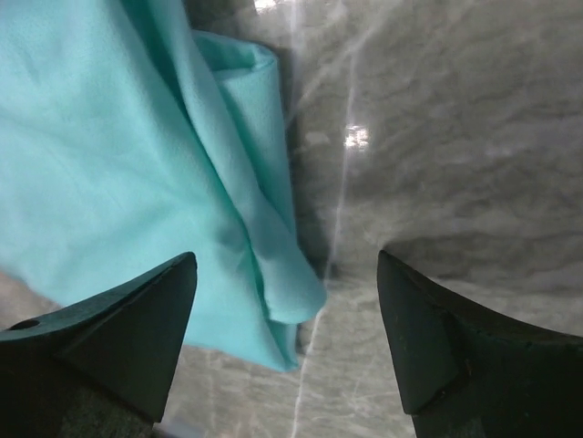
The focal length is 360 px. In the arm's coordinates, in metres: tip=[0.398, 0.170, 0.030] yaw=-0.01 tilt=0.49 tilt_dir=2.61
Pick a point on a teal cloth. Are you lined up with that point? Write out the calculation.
Teal cloth: pixel (142, 141)
Where the gripper would land: (286, 261)
Gap right in the image ≈ -0.047 m
Gap up in the image ≈ 0.051 m
Image right, in the arm's axes = (cos(yaw), sin(yaw)) = (cos(-0.01), sin(-0.01)) = (1.000, -0.010)
Image up, in the arm's axes = (-sin(yaw), cos(yaw)) = (0.010, 1.000)
Move = gap right × image right + gap up × image up = -0.047 × (1.000, -0.010) + 0.051 × (0.010, 1.000) = (-0.046, 0.051) m
Target = tip + move = (0.398, 0.170) + (-0.046, 0.051) = (0.352, 0.221) m
Distance to move = √((-0.046)² + 0.051²) = 0.069 m
Lined up (within 0.02 m)? 0.069 ≥ 0.02, so no
